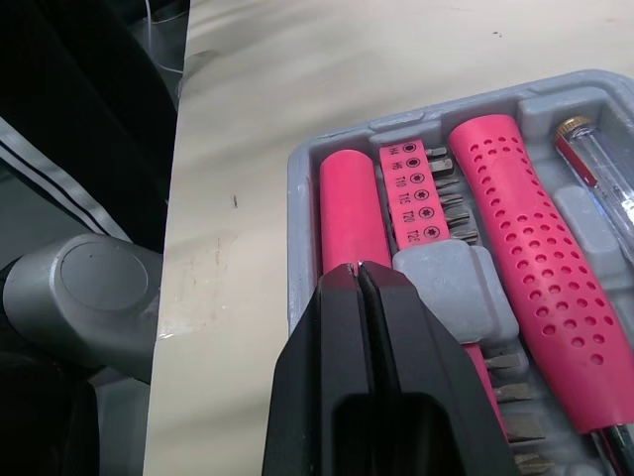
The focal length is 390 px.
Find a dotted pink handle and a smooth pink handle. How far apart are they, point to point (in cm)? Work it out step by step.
Dotted pink handle: at (525, 249), depth ~ 10.5 cm
Smooth pink handle: at (352, 212), depth ~ 12.9 cm
Difference across the image ~ 4.7 cm
Depth difference = 12.9 - 10.5 = 2.4 cm
Straight-line distance = sqrt(difference across the image**2 + depth difference**2) = sqrt(4.7**2 + 2.4**2) = 5.3 cm
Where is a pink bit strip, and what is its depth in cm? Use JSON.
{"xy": [421, 193], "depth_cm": 13.0}
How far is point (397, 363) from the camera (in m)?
0.061
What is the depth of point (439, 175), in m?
0.139
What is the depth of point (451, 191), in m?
0.135
